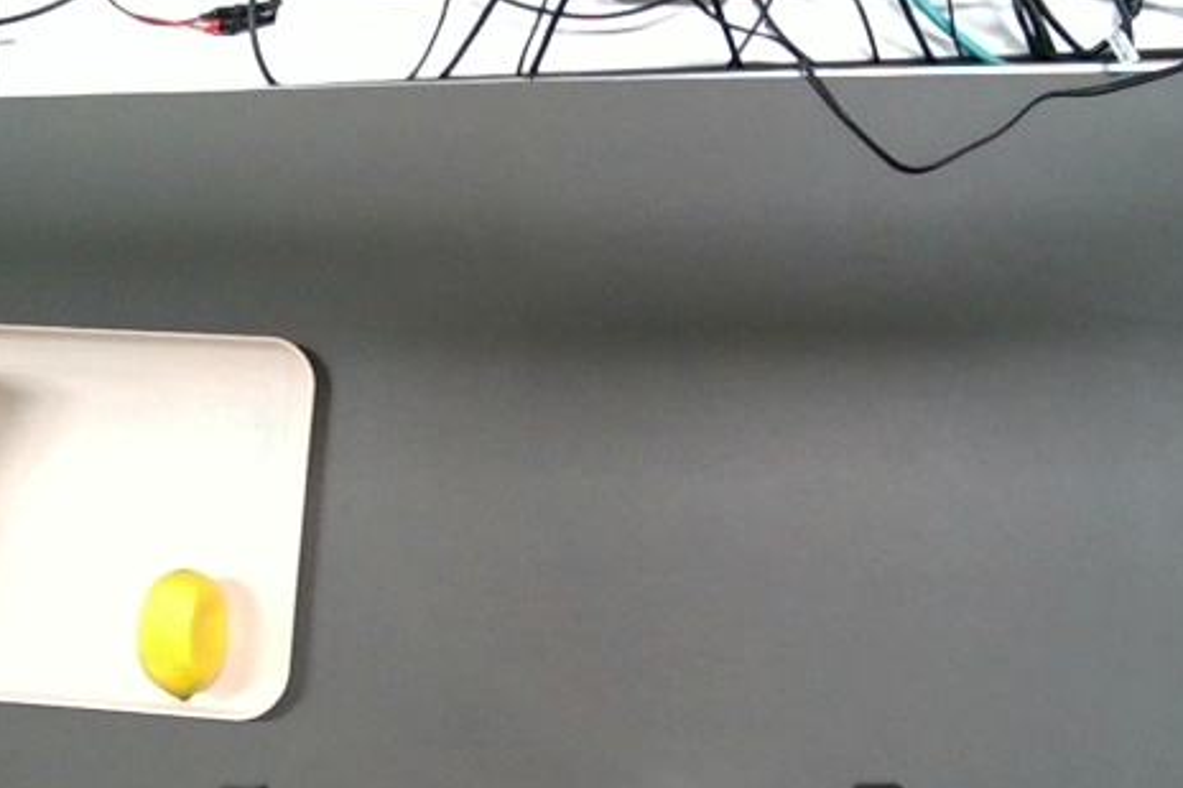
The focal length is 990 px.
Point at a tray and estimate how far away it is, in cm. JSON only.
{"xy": [118, 457], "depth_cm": 70.8}
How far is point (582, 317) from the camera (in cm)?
70.8
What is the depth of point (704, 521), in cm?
68.5
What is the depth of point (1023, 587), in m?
0.668
